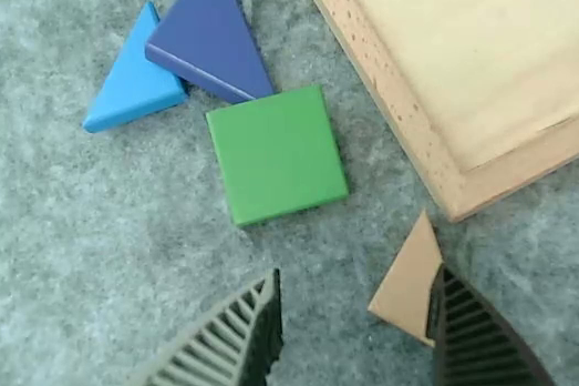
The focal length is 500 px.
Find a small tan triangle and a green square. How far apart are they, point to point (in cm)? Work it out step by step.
Small tan triangle: pixel (406, 283), depth ~ 13.2 cm
Green square: pixel (275, 153), depth ~ 13.1 cm
Gap in the image plane ~ 4.8 cm
Depth gap = 13.2 - 13.1 = 0.1 cm
Distance = sqrt(gap in the image plane**2 + depth gap**2) = sqrt(4.8**2 + 0.1**2) = 4.8 cm
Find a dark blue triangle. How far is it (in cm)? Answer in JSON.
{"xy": [213, 36], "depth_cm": 14.5}
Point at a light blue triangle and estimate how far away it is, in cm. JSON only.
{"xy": [130, 77], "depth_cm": 14.8}
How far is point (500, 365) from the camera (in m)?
0.096
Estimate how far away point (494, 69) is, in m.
0.148
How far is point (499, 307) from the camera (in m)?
0.137
